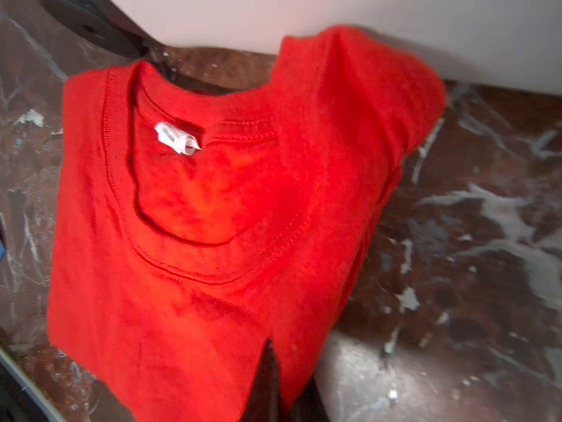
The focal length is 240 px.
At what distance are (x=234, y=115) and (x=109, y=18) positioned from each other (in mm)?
103

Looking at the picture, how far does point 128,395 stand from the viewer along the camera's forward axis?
155mm

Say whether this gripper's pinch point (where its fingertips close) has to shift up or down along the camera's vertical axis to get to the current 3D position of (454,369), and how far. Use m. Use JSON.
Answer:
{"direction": "down", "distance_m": 0.020}

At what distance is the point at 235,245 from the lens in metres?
0.12

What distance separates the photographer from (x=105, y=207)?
0.17m

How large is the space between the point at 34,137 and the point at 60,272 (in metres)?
0.15

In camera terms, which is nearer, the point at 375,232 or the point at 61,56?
the point at 375,232

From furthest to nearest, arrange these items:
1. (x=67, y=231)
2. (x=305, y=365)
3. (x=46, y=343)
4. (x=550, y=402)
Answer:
(x=46, y=343) → (x=67, y=231) → (x=550, y=402) → (x=305, y=365)

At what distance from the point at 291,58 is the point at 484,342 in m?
0.15

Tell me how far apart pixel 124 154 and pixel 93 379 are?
187 mm

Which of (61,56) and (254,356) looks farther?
(61,56)

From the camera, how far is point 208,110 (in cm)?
13.9

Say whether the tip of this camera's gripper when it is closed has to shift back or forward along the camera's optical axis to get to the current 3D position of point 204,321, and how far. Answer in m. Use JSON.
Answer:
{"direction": "forward", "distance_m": 0.033}

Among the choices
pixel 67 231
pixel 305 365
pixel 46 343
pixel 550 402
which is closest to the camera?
pixel 305 365

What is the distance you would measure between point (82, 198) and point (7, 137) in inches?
7.64

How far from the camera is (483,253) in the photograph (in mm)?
111

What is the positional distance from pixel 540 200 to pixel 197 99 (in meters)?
0.18

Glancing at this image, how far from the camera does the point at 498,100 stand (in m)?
0.11

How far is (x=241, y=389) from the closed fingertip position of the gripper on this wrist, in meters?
0.04

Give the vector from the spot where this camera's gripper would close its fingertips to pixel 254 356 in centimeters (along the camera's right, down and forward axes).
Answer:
(-1.1, 1.4, 1.8)

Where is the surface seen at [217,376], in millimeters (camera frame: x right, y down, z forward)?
(-33, 80, 123)

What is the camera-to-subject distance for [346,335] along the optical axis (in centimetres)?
13.1

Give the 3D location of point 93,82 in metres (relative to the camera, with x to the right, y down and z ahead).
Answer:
(-0.138, -0.089, 0.176)

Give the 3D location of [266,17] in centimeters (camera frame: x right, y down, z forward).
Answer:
(-0.7, -8.3, 11.0)

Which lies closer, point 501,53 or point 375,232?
point 501,53

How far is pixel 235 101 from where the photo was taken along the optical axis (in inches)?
5.16

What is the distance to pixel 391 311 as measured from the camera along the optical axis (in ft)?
0.41
